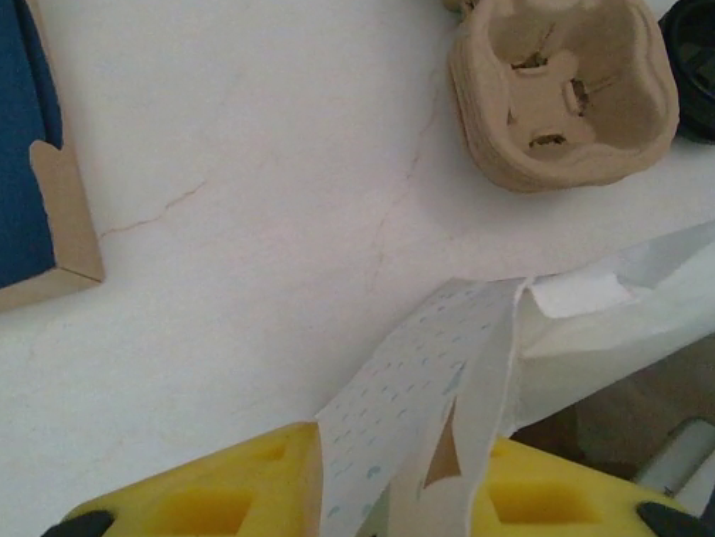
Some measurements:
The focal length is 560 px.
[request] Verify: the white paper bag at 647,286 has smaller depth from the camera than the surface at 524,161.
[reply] yes
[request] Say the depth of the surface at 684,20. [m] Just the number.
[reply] 0.323
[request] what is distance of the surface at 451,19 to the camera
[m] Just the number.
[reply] 0.343
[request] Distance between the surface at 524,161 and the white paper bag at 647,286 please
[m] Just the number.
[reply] 0.172
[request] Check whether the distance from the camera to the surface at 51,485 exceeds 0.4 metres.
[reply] no
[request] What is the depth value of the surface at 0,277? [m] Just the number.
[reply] 0.287
